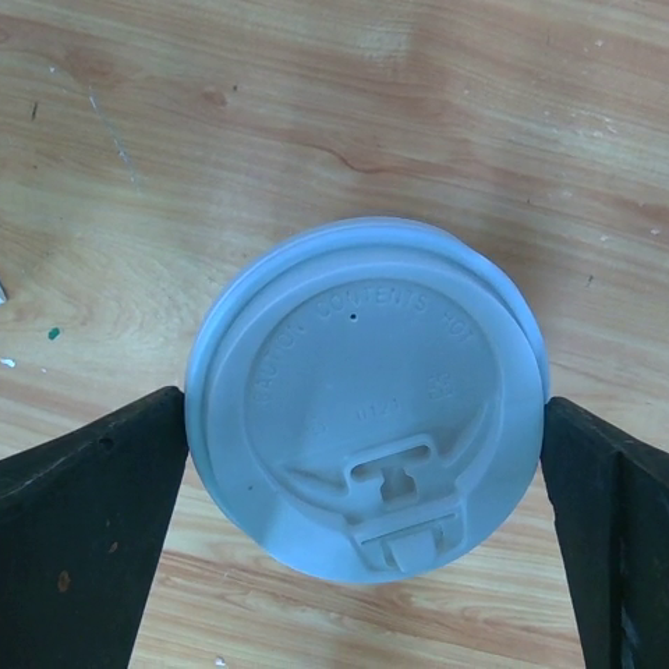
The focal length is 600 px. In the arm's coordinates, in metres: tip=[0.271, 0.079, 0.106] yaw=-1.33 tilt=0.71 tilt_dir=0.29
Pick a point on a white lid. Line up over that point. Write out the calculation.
White lid: at (365, 420)
Where the gripper would land: (361, 403)
Error right in the picture ≈ 0.002 m
Error up in the picture ≈ 0.000 m
Picture right, in the arm's axes = (cos(yaw), sin(yaw)) = (cos(-1.33), sin(-1.33)) = (0.238, -0.971)
Picture up, in the arm's axes = (-sin(yaw), cos(yaw)) = (0.971, 0.238)
Move = error right × picture right + error up × picture up = 0.002 × (0.238, -0.971) + 0.000 × (0.971, 0.238) = (0.000, -0.002) m
Target = tip + move = (0.271, 0.079) + (0.000, -0.002) = (0.271, 0.077) m
Length of the move = √(0.000² + (-0.002)²) = 0.002 m
Lined up before moving (within 0.02 m)? 0.002 < 0.02, so yes
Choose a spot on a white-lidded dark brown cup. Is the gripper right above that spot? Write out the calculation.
White-lidded dark brown cup: at (361, 365)
Where the gripper would land: (361, 403)
Error right in the picture ≈ 0.002 m
Error up in the picture ≈ 0.012 m
Picture right, in the arm's axes = (cos(yaw), sin(yaw)) = (cos(-1.33), sin(-1.33)) = (0.238, -0.971)
Picture up, in the arm's axes = (-sin(yaw), cos(yaw)) = (0.971, 0.238)
Move = error right × picture right + error up × picture up = 0.002 × (0.238, -0.971) + 0.012 × (0.971, 0.238) = (0.012, 0.001) m
Target = tip + move = (0.271, 0.079) + (0.012, 0.001) = (0.283, 0.080) m
Length of the move = √(0.012² + 0.001²) = 0.012 m
Lined up (within 0.02 m)? 0.012 < 0.02, so yes
